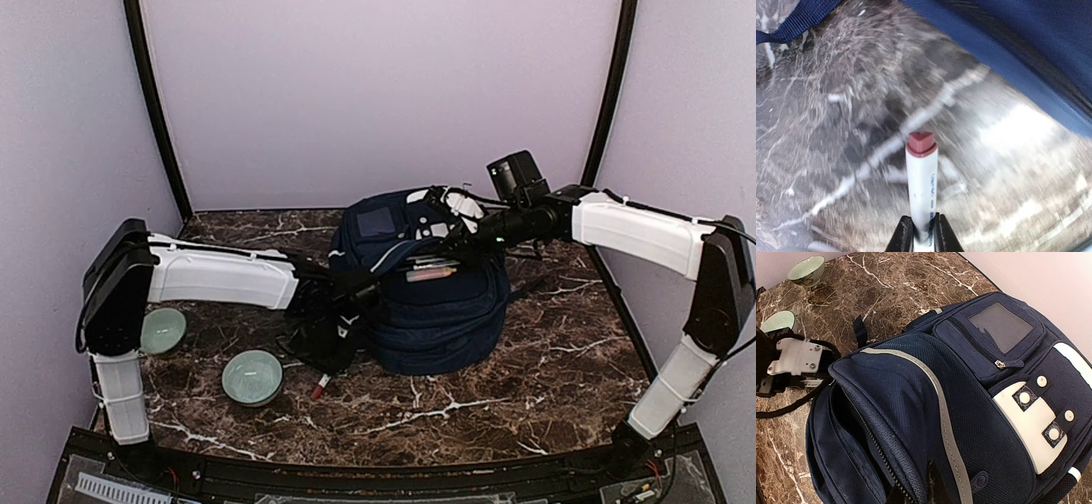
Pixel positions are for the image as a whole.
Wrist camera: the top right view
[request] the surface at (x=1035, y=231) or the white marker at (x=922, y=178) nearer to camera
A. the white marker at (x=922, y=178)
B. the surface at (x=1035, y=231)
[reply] A
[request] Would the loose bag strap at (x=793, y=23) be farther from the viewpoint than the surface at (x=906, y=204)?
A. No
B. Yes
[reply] A
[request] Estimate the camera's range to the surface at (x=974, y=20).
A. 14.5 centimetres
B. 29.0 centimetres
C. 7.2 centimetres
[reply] C
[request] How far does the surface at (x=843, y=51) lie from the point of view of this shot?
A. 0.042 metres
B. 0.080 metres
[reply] B
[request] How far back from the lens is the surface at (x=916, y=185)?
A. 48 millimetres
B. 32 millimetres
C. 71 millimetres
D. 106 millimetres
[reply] C
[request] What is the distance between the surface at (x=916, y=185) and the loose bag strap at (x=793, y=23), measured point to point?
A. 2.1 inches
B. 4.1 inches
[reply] B
